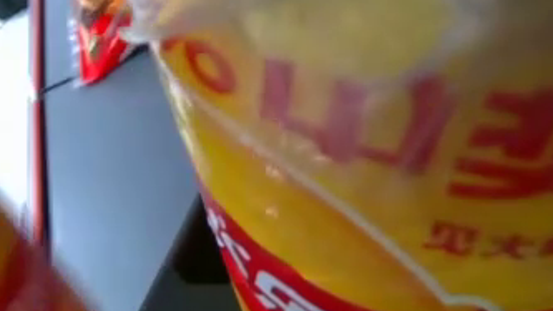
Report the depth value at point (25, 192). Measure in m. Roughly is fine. 0.42
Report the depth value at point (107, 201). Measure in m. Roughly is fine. 0.39
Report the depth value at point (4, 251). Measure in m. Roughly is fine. 0.13
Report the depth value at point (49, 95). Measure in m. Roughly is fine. 0.50
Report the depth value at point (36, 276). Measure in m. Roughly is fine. 0.14
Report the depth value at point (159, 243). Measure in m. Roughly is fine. 0.35
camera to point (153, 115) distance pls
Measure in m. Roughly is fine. 0.44
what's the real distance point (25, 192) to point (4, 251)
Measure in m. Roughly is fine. 0.31
